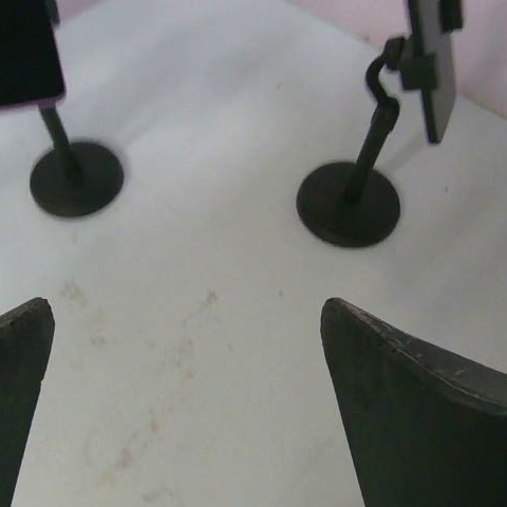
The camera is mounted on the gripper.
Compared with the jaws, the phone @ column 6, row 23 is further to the left in the image.
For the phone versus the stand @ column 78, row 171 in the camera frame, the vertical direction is up.
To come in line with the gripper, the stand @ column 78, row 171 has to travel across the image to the right.
